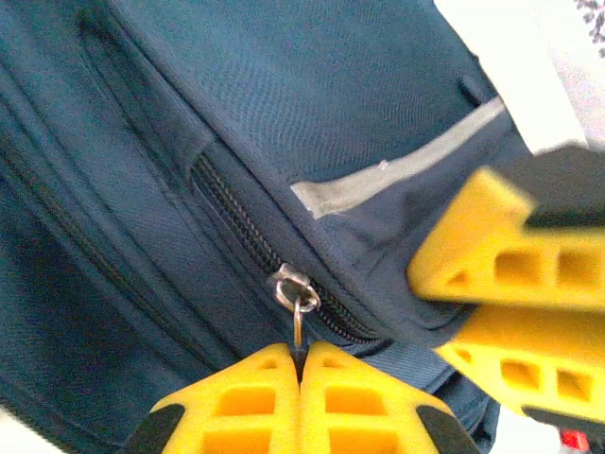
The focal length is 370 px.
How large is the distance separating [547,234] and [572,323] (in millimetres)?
39

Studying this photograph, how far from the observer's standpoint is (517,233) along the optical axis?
0.09 meters

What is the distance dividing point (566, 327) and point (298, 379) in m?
0.08

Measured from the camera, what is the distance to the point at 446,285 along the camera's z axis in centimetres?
10.2

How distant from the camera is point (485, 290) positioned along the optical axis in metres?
0.10

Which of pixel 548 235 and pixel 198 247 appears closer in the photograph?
pixel 548 235

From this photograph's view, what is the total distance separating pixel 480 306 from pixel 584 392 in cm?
3.3

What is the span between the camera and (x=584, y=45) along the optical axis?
1.908ft

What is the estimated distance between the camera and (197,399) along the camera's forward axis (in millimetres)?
66

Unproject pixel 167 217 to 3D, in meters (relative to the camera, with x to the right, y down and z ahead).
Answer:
(-0.041, -0.004, 0.118)

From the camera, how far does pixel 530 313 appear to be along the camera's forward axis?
0.11 meters

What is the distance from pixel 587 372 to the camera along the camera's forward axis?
0.302 ft

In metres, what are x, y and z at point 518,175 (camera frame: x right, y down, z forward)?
(0.059, -0.015, 0.099)

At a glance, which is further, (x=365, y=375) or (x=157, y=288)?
(x=157, y=288)

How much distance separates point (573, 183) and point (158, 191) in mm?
115

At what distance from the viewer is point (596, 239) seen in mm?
80

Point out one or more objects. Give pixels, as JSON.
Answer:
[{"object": "closed zipper", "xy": [236, 222]}]

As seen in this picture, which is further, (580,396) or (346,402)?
(580,396)
